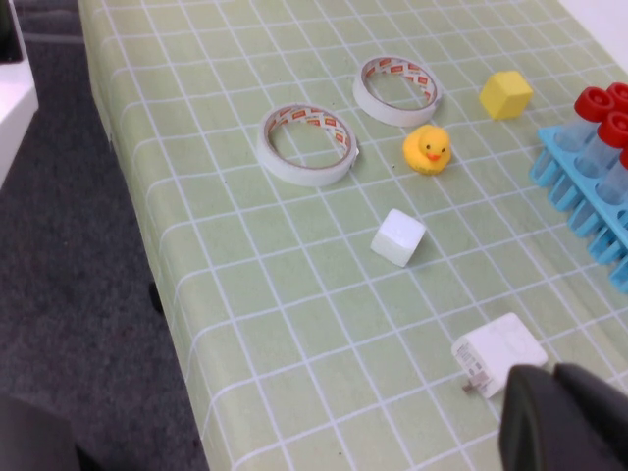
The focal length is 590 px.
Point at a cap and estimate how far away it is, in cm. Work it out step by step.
Pixel: (594, 103)
Endpoints: (582, 116), (606, 92)
Apparent size = √((606 − 582)² + (116 − 92)²) = 34 px
Actual size ≈ 3.1 cm
Distance from the camera = focal length × actual size / apparent size = 590 × 3.1 / 34 = 53.8 cm
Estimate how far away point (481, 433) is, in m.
0.438
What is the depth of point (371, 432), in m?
0.423
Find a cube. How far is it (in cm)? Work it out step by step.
Pixel: (397, 237)
Endpoints: (385, 258), (410, 217)
Apparent size = √((410 − 385)² + (258 − 217)²) = 48 px
Actual size ≈ 4.1 cm
Distance from the camera = focal length × actual size / apparent size = 590 × 4.1 / 48 = 50.4 cm
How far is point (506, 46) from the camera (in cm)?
72.8
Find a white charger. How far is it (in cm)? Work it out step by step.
Pixel: (502, 343)
Endpoints: (466, 372), (530, 333)
Apparent size = √((530 − 466)² + (372 − 333)²) = 75 px
Actual size ≈ 5.9 cm
Distance from the camera = focal length × actual size / apparent size = 590 × 5.9 / 75 = 46.4 cm
